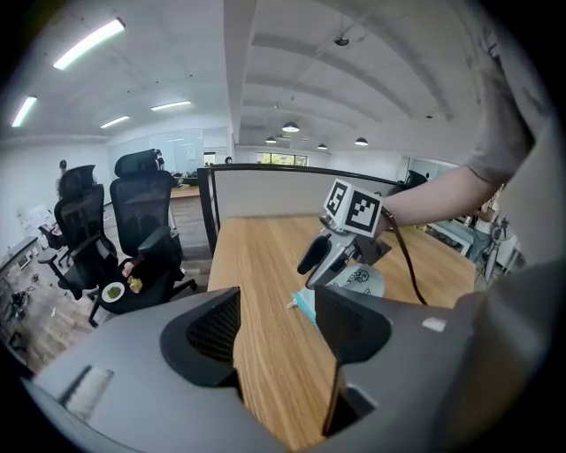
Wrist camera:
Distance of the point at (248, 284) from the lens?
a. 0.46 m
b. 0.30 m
b
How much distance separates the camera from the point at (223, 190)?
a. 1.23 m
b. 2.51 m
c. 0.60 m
c
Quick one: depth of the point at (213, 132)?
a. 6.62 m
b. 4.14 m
b
